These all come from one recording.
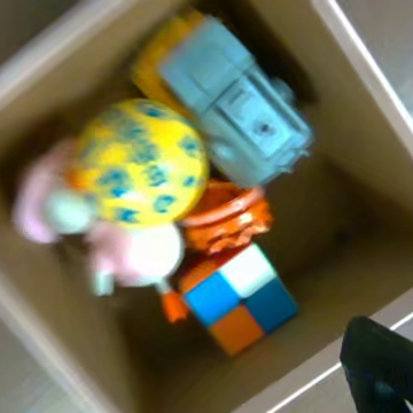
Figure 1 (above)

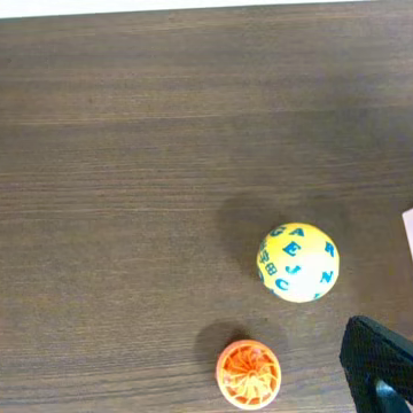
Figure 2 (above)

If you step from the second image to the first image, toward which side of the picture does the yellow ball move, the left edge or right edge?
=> left edge
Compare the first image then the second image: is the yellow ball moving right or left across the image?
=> right
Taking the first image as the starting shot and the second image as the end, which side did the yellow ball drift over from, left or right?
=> left
